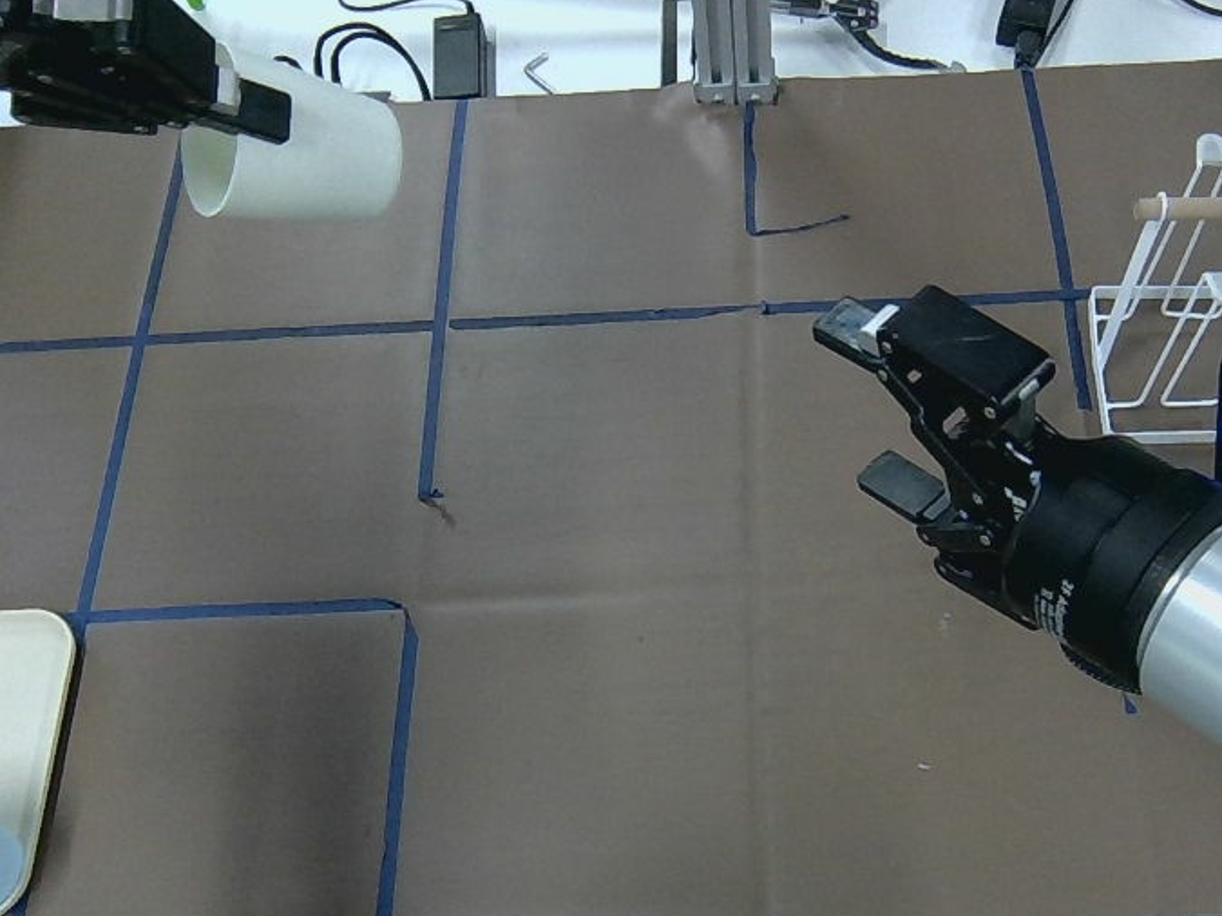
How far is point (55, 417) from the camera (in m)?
0.984
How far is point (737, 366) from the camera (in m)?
0.959
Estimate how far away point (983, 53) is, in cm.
117.9
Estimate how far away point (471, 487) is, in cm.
93.5
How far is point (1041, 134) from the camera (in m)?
1.038
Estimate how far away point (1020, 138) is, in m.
1.036
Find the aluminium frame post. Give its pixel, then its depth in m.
(732, 57), 1.026 m
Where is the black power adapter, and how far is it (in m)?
(460, 47), 1.214 m
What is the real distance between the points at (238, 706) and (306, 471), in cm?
18.9
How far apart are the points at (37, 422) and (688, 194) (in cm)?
54.4
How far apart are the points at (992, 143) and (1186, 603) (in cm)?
74.5
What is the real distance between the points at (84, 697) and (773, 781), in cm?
48.1
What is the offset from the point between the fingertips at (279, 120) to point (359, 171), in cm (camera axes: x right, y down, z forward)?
2.6, 1.2, 3.1
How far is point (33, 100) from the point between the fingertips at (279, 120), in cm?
9.9
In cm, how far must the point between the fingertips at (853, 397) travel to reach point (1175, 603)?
18.2
